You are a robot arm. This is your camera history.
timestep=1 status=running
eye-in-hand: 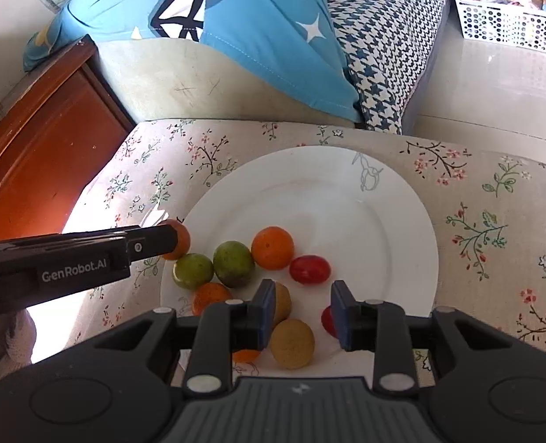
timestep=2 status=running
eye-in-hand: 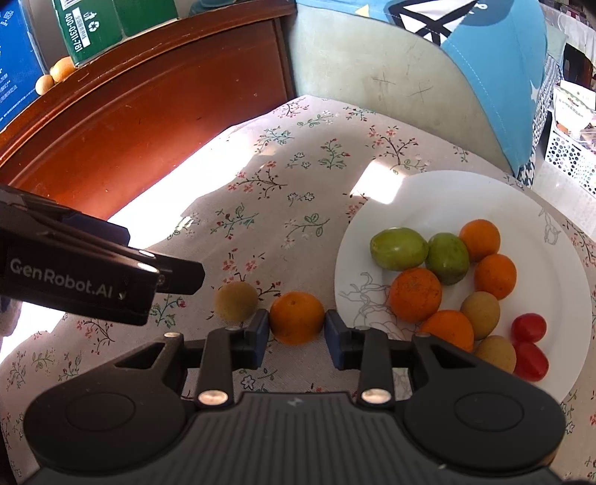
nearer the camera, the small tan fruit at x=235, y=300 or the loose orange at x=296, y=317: the loose orange
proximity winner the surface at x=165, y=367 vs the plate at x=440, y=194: the surface at x=165, y=367
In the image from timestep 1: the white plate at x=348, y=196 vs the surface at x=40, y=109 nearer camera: the white plate at x=348, y=196
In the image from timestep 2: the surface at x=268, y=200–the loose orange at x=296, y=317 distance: 139 mm
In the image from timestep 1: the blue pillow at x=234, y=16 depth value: 225 mm
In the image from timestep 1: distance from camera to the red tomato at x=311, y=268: 209 mm
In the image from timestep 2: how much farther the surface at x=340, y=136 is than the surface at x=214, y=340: 199 mm
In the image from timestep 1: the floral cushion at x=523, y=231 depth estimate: 178 mm
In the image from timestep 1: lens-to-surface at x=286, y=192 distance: 260 mm
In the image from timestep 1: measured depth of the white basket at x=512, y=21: 652 mm
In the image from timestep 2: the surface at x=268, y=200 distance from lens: 245 mm
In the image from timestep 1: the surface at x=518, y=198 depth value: 188 mm
